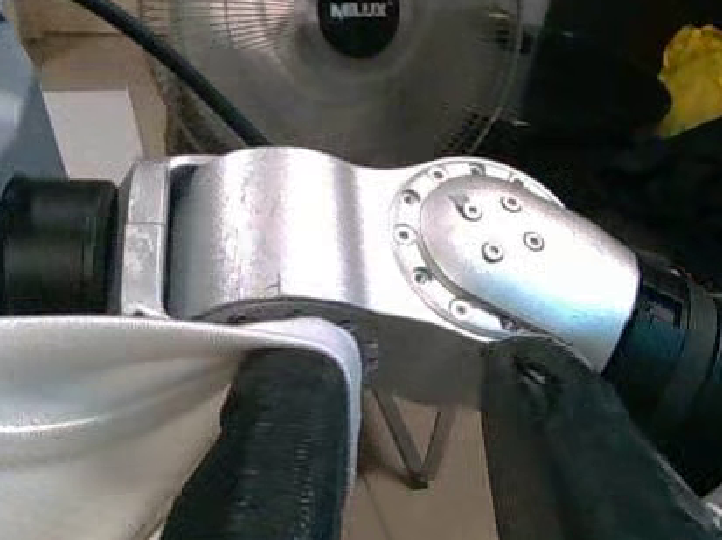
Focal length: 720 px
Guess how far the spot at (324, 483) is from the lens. 64 millimeters
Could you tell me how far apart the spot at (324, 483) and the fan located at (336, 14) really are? 771 millimeters
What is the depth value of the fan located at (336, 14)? 777 millimeters
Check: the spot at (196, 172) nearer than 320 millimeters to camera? yes
